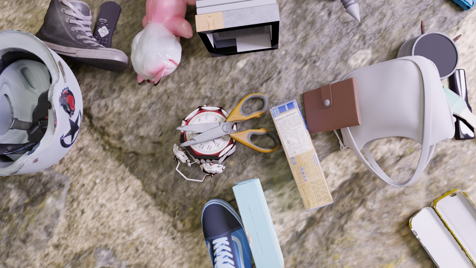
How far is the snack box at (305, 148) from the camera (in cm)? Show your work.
Edges: (282, 103), (320, 207)
Actual size ≈ 21.2 cm
Size in the image = √((320 - 282)² + (207 - 103)²) = 111 px
Focal length ≈ 340 px
Distance = focal length × actual size / size in the image = 340 × 21.2 / 111 = 64.9 cm
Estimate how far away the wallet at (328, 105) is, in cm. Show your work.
Edges: (304, 109), (358, 101)
Actual size ≈ 10.3 cm
Size in the image = √((358 - 304)² + (109 - 101)²) = 55 px
Distance = focal length × actual size / size in the image = 340 × 10.3 / 55 = 63.7 cm
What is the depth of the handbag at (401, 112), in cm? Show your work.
Edges: (371, 65), (411, 184)
Actual size ≈ 22.9 cm
Size in the image = √((411 - 371)² + (184 - 65)²) = 126 px
Distance = focal length × actual size / size in the image = 340 × 22.9 / 126 = 61.8 cm
